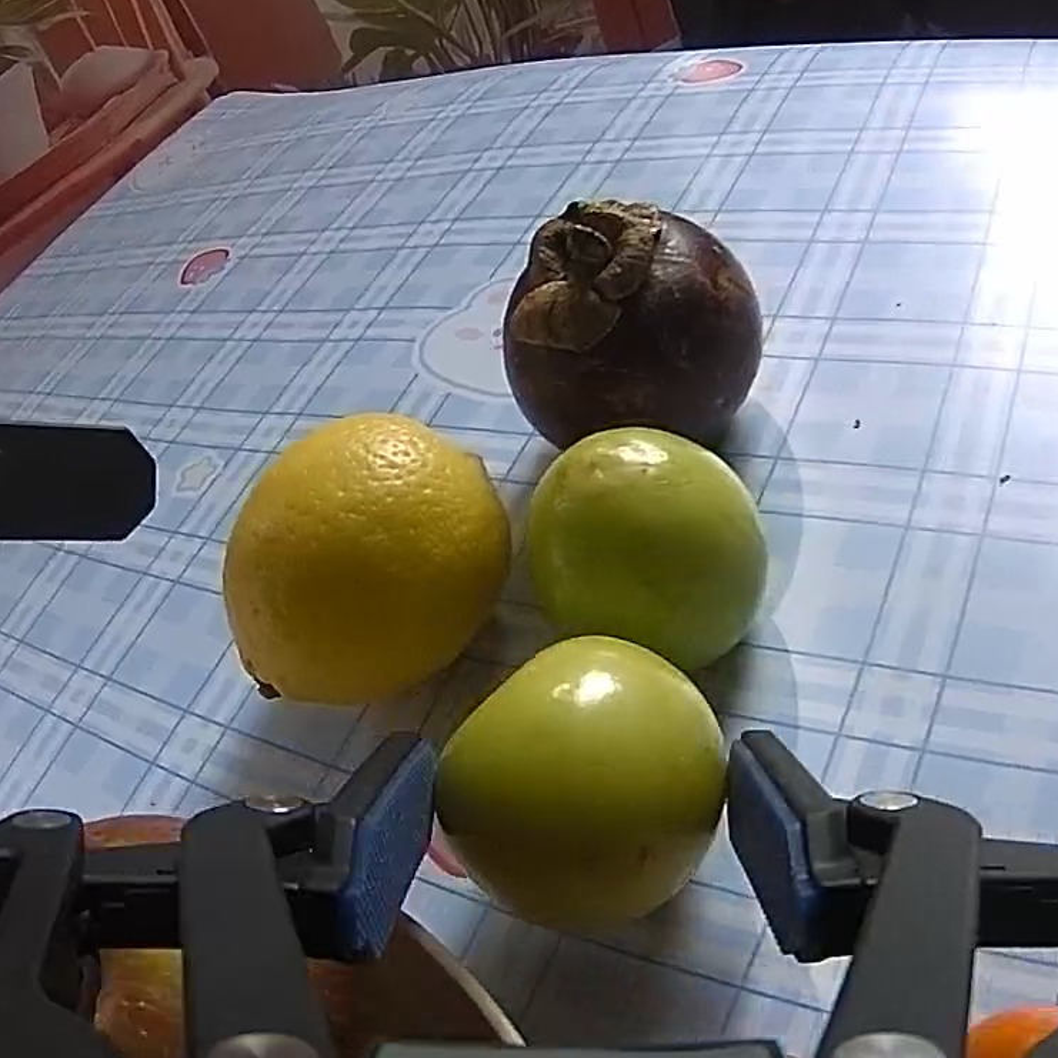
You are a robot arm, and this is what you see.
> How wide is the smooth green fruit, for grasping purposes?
3.9 cm or so.
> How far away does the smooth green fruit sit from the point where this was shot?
Roughly 12.8 cm.
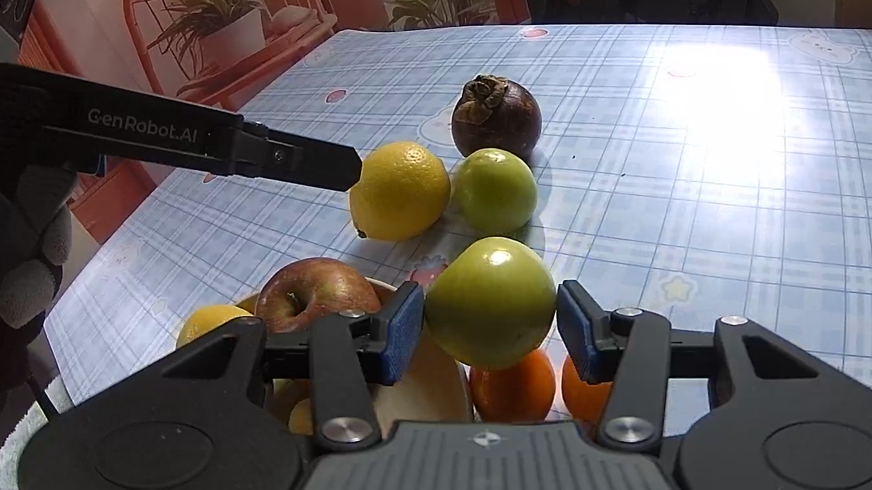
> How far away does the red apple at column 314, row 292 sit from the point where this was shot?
Roughly 19.7 cm.
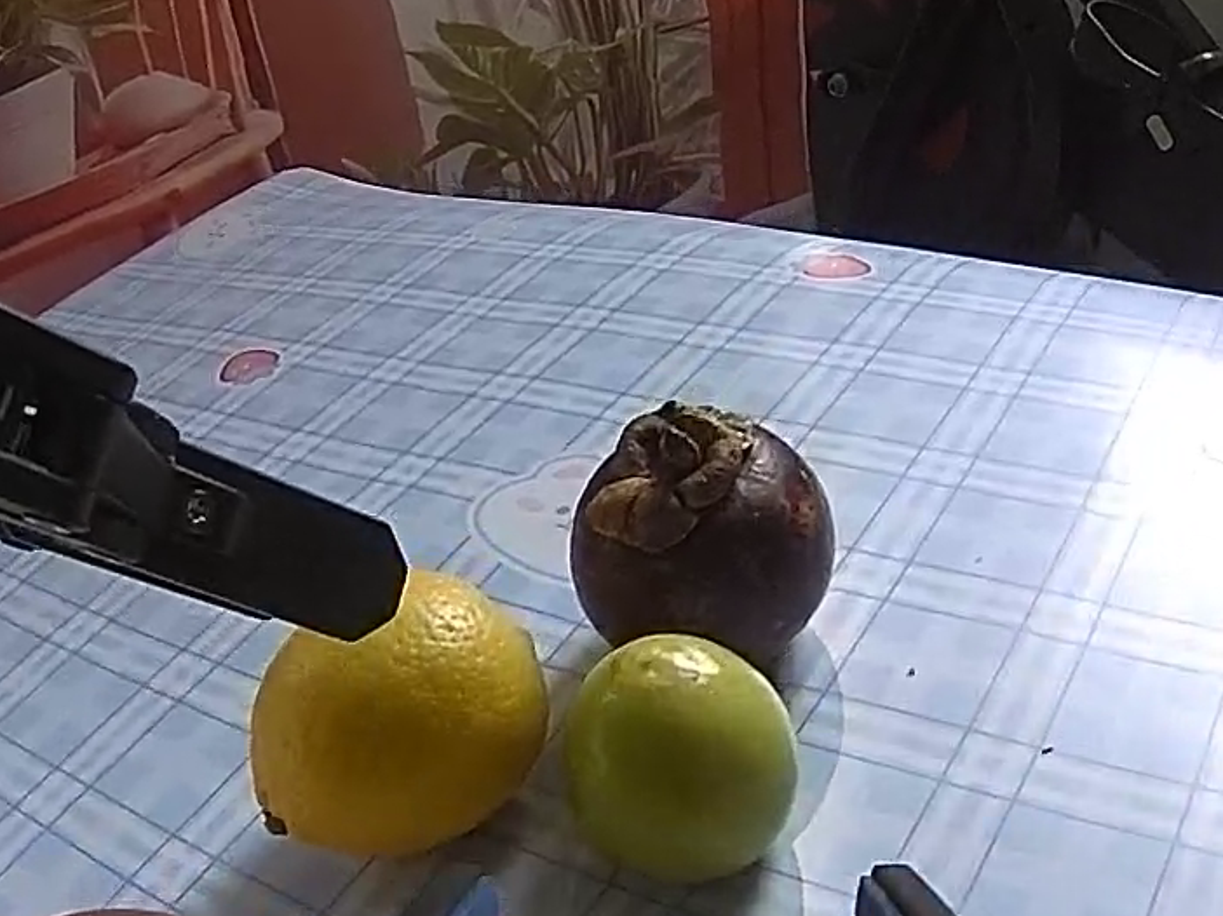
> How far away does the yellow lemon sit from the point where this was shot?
Roughly 24.5 cm.
